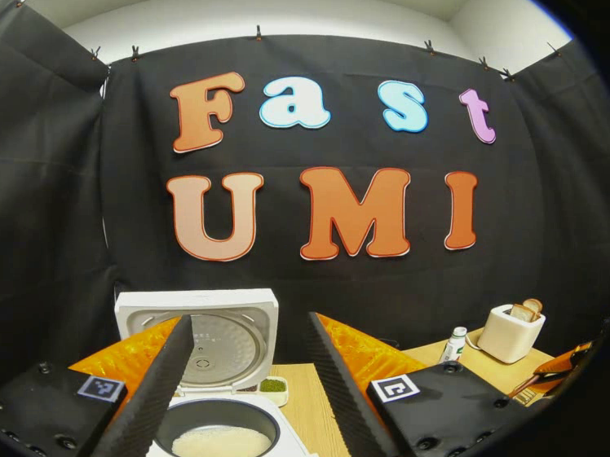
What depth would a depth sensor at the camera report for the point at (408, 187) in cm? Roughly is fine. Tell me briefly.
Roughly 82 cm.
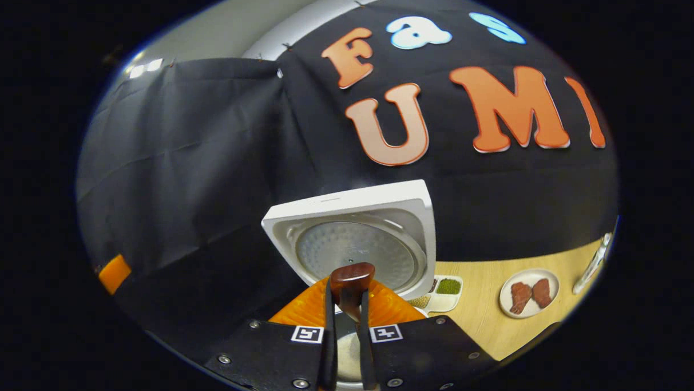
What depth would a depth sensor at the camera report for the point at (439, 286) in cm? Roughly is fine. Tell me briefly.
Roughly 44 cm.
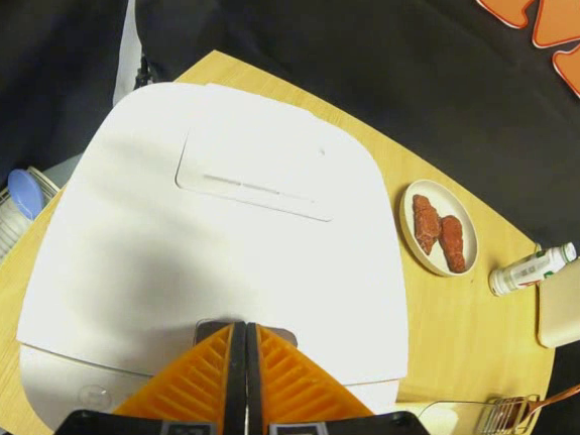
What depth would a depth sensor at the camera report for the point at (111, 356) in cm? Roughly is fine. Tell me briefly.
Roughly 12 cm.
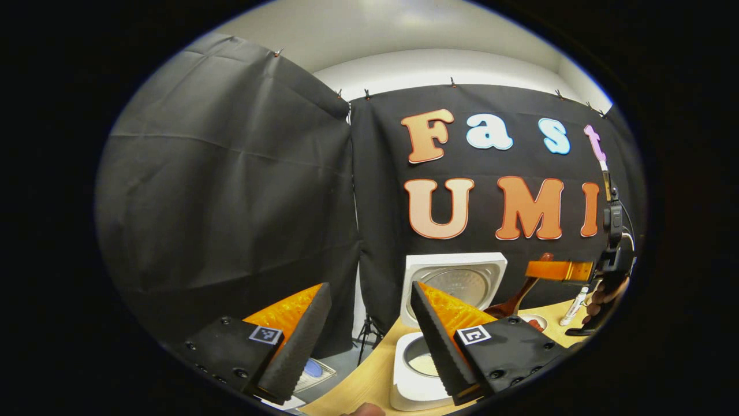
What depth would a depth sensor at the camera report for the point at (368, 208) in cm? Roughly is fine. Tell me briefly.
Roughly 101 cm.
